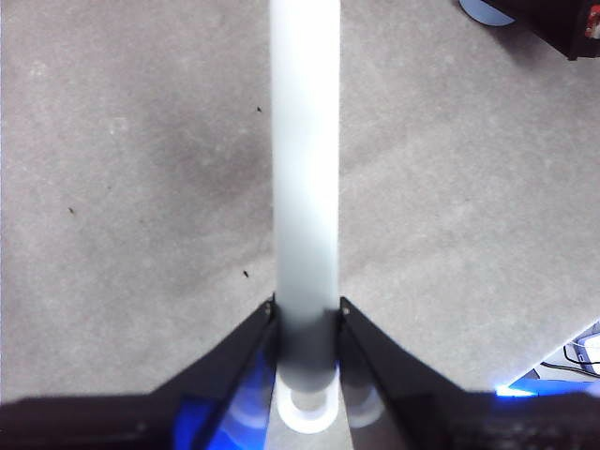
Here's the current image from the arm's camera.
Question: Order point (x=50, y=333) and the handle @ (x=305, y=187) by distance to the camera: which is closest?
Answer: The handle @ (x=305, y=187)

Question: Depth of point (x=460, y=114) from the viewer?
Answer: 32.5 cm

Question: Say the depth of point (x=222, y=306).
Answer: 28.0 cm

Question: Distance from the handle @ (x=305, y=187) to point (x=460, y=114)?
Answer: 25.8 cm

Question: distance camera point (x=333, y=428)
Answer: 26.8 cm

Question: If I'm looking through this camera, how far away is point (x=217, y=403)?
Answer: 7.3 cm

